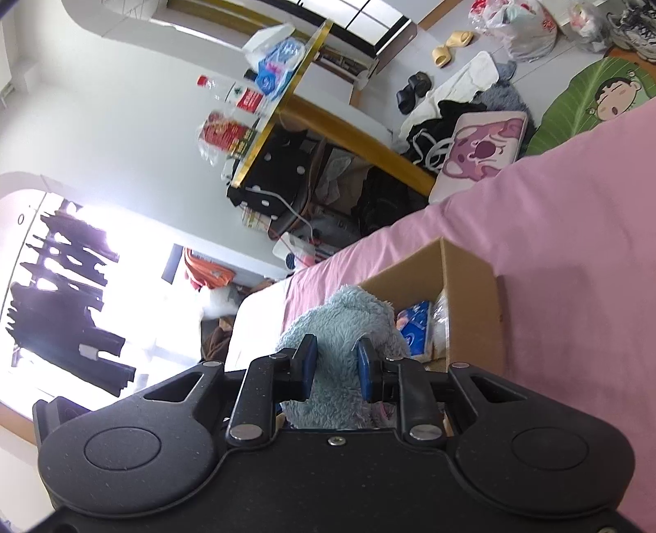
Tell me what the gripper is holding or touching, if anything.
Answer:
A fluffy grey-blue item
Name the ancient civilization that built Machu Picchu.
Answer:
Machu Picchu was built by the Inca.
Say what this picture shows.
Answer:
A black gripper is over a pink-covered bed, with a fluffy grey-blue item beside an open cardboard box in a cluttered room.
Of the spot at 127,373 and the blue packet seen at 414,328, is the latter farther from the camera?
Answer:
No
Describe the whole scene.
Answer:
The view is tilted, showing a bedroom with a pink bed cover and an open cardboard box containing a few packaged items. A black gripper is at a fluffy grey-blue item next to the box. Behind the bed are a cluttered desk, shoes and bags on the floor, and dark clothes hanging by a bright window.
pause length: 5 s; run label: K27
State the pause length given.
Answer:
5 s
Depth-wise, how much farther is the spot at 415,196 than the point seen at 468,295?
Answer:
84.0 centimeters
